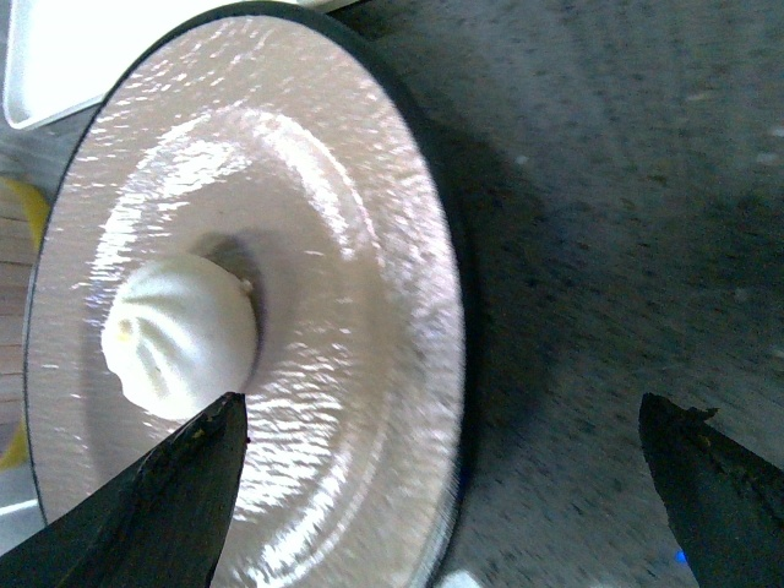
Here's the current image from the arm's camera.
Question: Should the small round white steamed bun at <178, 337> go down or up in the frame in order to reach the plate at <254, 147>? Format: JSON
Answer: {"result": "up"}

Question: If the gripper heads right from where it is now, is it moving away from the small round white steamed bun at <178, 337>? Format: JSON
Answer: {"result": true}

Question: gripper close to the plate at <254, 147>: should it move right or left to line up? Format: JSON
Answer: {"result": "left"}

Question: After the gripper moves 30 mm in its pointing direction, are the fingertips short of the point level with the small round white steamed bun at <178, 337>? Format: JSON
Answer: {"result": true}

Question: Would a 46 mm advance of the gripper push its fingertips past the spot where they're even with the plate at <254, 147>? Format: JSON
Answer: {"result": false}

